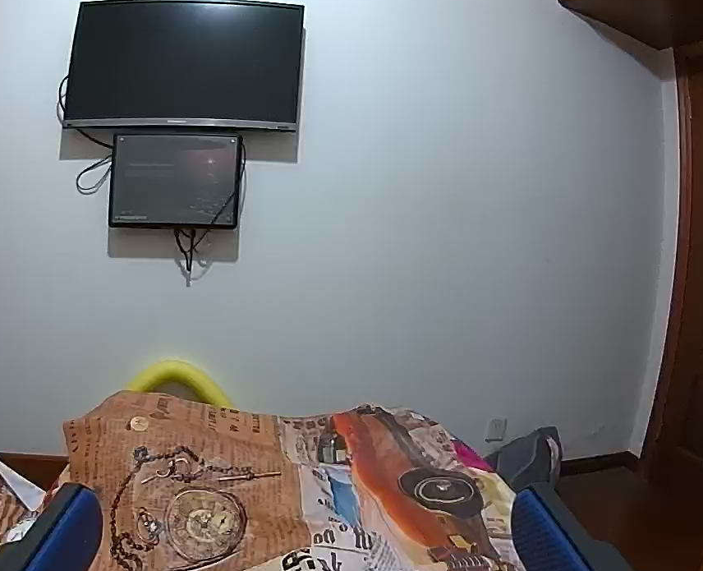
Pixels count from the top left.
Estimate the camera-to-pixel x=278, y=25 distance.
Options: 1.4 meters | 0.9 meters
1.4 meters

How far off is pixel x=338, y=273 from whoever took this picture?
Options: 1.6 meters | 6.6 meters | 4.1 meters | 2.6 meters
1.6 meters

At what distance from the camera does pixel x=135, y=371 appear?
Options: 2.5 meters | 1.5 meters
1.5 meters

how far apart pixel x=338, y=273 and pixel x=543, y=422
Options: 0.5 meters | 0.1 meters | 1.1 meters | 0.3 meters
1.1 meters

